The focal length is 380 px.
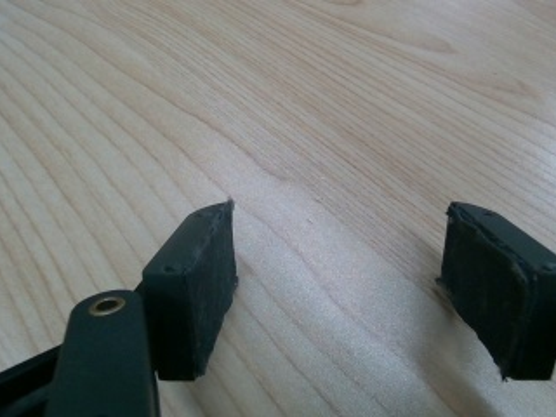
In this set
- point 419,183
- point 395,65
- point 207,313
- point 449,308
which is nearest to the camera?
point 207,313

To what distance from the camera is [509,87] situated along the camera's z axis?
5.48 inches

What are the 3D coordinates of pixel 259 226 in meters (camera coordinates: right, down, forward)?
(-0.005, 0.006, 0.117)

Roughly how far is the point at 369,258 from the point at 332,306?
1.8 centimetres

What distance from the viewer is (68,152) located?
0.138m

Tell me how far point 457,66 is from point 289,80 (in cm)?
6.9

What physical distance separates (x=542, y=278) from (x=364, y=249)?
54mm

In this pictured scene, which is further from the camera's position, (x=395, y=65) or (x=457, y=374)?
(x=395, y=65)

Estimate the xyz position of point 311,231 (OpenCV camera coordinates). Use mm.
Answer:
(11, 7, 114)

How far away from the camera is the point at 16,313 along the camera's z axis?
109 millimetres

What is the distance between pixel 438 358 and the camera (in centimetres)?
9.3

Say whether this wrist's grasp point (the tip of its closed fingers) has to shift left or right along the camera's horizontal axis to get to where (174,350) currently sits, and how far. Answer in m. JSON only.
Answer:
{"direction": "left", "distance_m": 0.036}

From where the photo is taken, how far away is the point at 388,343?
0.096 meters

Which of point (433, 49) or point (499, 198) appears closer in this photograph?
point (499, 198)

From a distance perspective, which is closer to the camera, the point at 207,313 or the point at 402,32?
the point at 207,313

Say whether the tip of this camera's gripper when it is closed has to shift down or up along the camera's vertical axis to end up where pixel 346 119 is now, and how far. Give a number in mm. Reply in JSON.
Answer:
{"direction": "up", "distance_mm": 39}

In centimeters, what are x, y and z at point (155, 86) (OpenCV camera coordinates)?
(-4.7, -4.8, 15.2)

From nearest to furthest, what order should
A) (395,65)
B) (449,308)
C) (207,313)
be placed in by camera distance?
1. (207,313)
2. (449,308)
3. (395,65)

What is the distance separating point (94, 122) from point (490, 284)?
0.139 m

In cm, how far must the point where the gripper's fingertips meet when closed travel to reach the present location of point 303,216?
1.2

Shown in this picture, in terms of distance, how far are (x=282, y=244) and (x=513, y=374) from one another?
66mm

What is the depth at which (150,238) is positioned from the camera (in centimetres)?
11.7

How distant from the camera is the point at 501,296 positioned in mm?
68

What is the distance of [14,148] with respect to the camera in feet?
0.460

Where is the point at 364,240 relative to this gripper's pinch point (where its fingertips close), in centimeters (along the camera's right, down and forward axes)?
(0.8, 0.3, 0.0)

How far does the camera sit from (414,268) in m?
0.106

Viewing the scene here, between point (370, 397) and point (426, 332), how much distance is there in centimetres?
2.2
